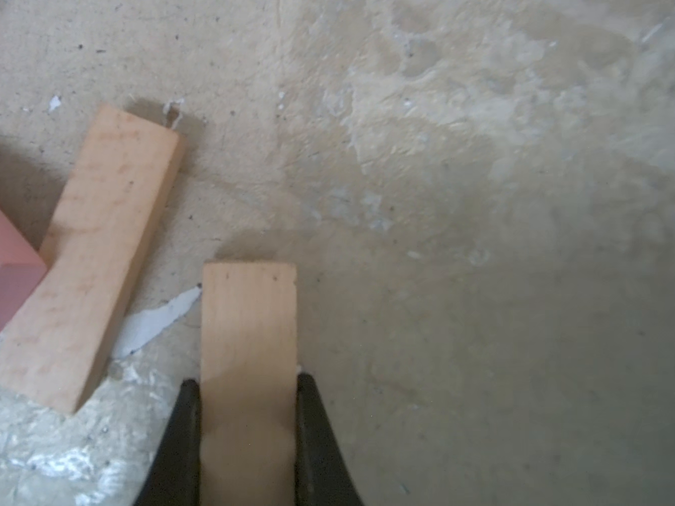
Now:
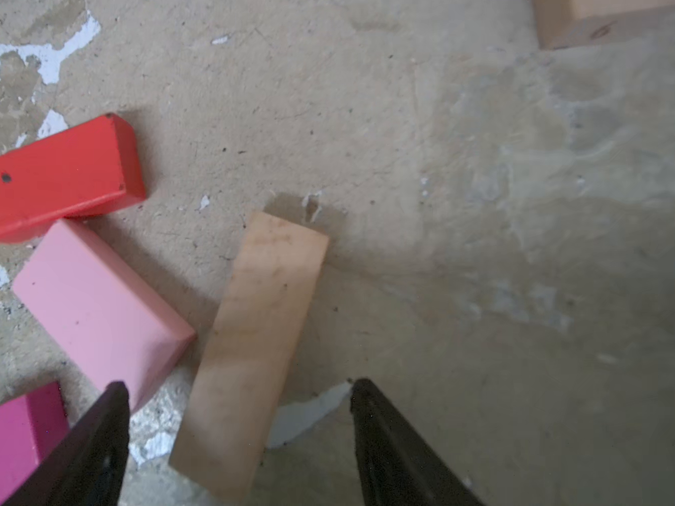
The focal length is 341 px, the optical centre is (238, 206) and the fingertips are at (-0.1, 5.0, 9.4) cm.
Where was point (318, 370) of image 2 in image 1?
[170, 278]
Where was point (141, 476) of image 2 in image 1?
out of view
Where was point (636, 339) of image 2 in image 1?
[436, 237]
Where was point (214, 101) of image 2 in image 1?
out of view
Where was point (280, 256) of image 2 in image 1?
[127, 153]
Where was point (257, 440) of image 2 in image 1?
[92, 344]
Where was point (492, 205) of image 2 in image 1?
[337, 121]
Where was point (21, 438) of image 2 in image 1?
out of view
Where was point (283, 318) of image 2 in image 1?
[126, 216]
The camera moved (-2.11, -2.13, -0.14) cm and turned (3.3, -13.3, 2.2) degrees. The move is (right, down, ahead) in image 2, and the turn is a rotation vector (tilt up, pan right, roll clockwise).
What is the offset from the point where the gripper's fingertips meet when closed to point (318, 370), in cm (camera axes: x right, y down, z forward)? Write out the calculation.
In image 1: (170, 278)
Lens distortion: small, but non-square pixels can throw off triangulation
Depth by eye: about 10.8 cm
Right of the camera: about 2.5 cm
Down from the camera: about 4.9 cm
Offset = (right, down, depth) - fingertips = (2.5, 4.9, 10.8) - (-0.1, 5.0, 9.4) = (2.6, -0.1, 1.4) cm
Would closing now pinch that exact spot? maybe
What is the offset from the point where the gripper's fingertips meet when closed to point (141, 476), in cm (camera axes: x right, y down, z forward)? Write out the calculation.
In image 1: out of view, so can't triangulate
Depth by eye: about 11.6 cm
Right of the camera: about -3.3 cm
Down from the camera: about 8.6 cm
Offset = (right, down, depth) - fingertips = (-3.3, 8.6, 11.6) - (-0.1, 5.0, 9.4) = (-3.2, 3.6, 2.2) cm
Would closing now pinch that exact spot? no
